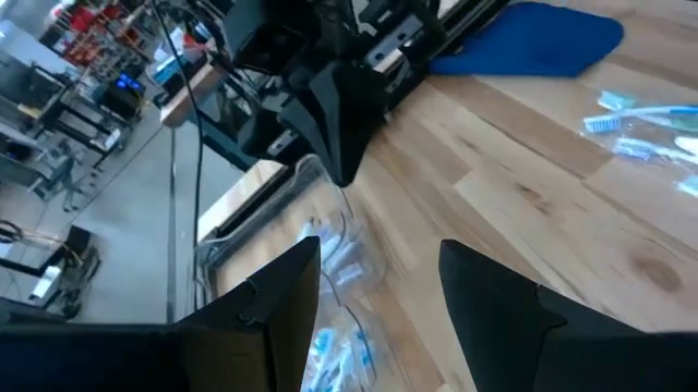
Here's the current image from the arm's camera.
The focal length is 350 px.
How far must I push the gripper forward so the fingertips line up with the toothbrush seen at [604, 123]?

26.0 centimeters

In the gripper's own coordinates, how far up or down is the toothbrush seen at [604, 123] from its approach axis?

Up: 0.7 centimeters

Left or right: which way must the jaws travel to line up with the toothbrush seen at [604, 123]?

Right

